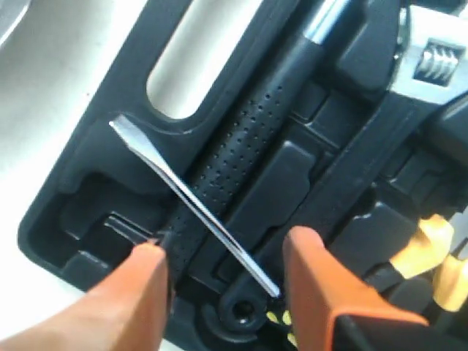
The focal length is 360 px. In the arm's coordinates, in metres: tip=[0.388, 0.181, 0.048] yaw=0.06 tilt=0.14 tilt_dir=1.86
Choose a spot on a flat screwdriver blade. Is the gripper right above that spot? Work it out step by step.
Flat screwdriver blade: at (183, 191)
Spot straight below the gripper: (233, 221)
Offset right in the image ≈ -0.019 m
Offset up in the image ≈ 0.015 m
Image right, in the arm's axes = (cos(yaw), sin(yaw)) = (cos(0.06), sin(0.06)) = (0.998, 0.060)
Image up, in the arm's axes = (-sin(yaw), cos(yaw)) = (-0.060, 0.998)
Move = offset right × image right + offset up × image up = -0.019 × (0.998, 0.060) + 0.015 × (-0.060, 0.998) = (-0.020, 0.014) m
Target = tip + move = (0.388, 0.181) + (-0.020, 0.014) = (0.368, 0.195) m
Length of the move = √((-0.020)² + 0.014²) = 0.024 m
Lined up (within 0.02 m)? 0.024 ≥ 0.02, so no
